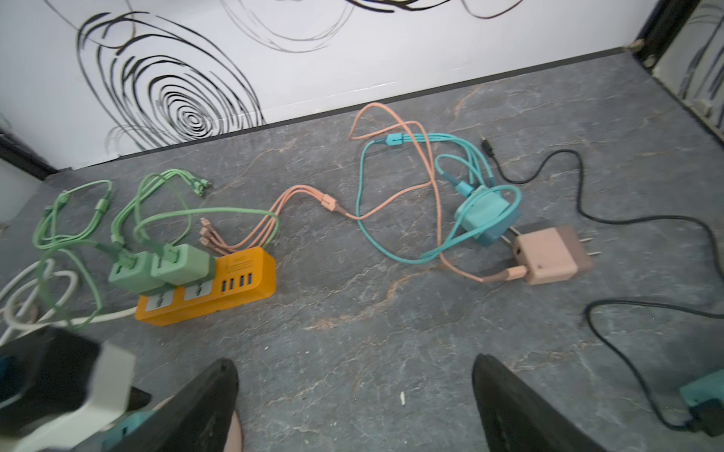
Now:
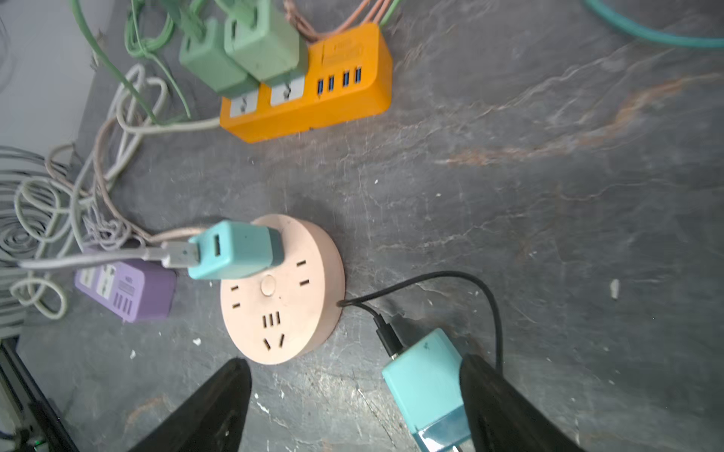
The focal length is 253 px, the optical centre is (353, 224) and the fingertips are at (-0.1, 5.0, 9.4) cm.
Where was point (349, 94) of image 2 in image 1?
[244, 291]
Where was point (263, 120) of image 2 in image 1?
[176, 311]
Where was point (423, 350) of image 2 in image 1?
out of view
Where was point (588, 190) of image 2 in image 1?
[382, 338]
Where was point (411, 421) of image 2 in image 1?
out of view
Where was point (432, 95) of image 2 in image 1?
[300, 284]
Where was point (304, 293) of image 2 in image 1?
out of view
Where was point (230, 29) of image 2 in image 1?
[157, 261]
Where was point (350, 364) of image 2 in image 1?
out of view
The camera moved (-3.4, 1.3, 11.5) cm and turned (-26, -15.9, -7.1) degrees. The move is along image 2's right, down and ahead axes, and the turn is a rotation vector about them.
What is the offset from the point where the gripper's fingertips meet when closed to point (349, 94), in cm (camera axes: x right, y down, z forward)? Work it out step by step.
Same point in image 1: (244, 291)
Lens distortion: small, but non-square pixels can throw off triangulation
Depth ~ 18.0 cm
Right of the camera ~ -0.3 cm
Down from the camera ~ -8.7 cm
Offset = (right, down, depth) - fingertips = (-0.3, -8.7, 18.0) - (-0.1, 5.0, 9.4) = (-0.2, -13.7, 8.6) cm
Between the fingers? no
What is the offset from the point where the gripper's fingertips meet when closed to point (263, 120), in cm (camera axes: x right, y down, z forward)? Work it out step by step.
Same point in image 1: (176, 311)
Lens distortion: small, but non-square pixels can throw off triangulation
Depth ~ 21.9 cm
Right of the camera ~ -7.8 cm
Down from the camera ~ -8.4 cm
Offset = (right, down, depth) - fingertips = (-7.8, -8.4, 21.9) - (-0.1, 5.0, 9.4) = (-7.7, -13.4, 12.5) cm
Between the fingers? no
